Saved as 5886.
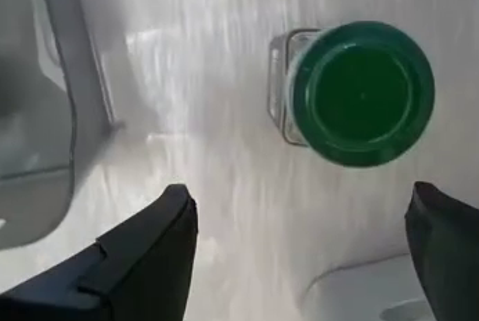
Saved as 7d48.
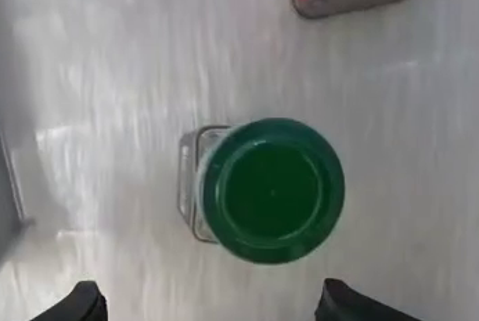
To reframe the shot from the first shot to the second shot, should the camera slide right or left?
Right
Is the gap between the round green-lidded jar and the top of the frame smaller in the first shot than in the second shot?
Yes
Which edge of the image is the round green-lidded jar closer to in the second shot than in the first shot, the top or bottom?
Bottom
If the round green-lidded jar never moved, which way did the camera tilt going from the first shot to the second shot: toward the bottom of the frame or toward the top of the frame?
Toward the top of the frame
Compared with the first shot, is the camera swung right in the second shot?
Yes
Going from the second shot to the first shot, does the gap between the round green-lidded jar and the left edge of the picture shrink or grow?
Grow
